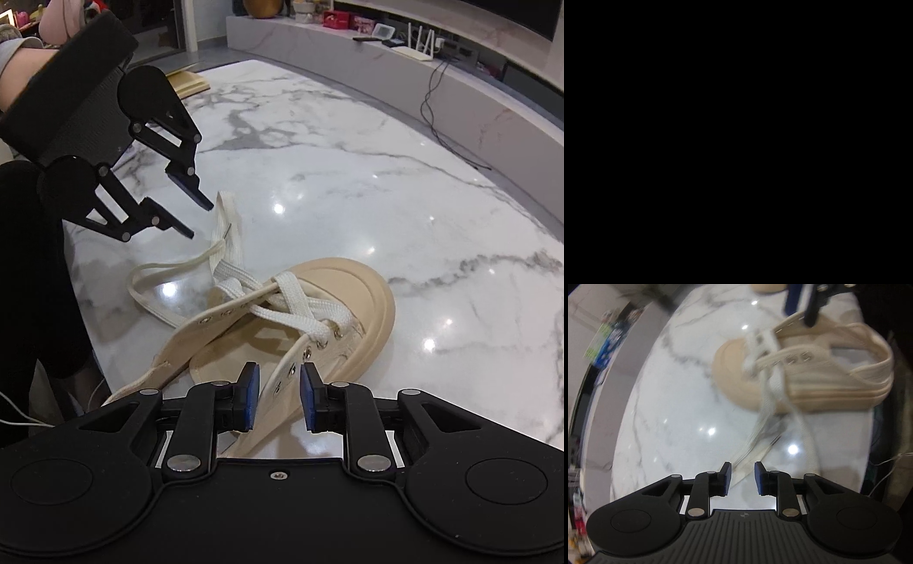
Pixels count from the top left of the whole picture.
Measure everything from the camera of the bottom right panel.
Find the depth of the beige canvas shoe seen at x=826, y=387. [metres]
0.134 metres

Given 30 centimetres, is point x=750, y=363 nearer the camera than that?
yes

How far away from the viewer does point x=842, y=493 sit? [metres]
0.066 metres

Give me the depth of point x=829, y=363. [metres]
0.115 metres

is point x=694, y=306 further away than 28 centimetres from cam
yes

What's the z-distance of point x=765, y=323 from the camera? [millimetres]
259 millimetres

